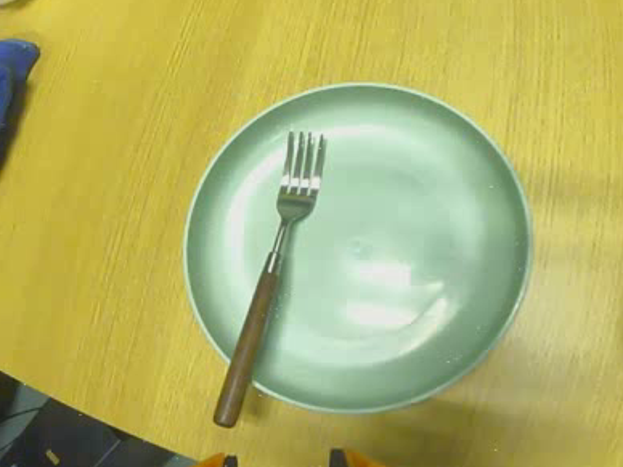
- Does point (387, 52) appear deeper in the image than point (456, 318)? Answer yes or no.
- yes
- Tell me how far into the scene point (199, 161) sits, measured from the camera. A rough figure will do.
- about 15 inches
- does point (235, 281) exceed 5 inches in distance from the camera
Answer yes or no.
- yes
- Judging from the image, how far is point (456, 318) from point (199, 161)? A rough figure will do.
- about 8 inches
- How far is point (68, 397) from where the picture was taken? A rough figure will do.
- about 14 inches
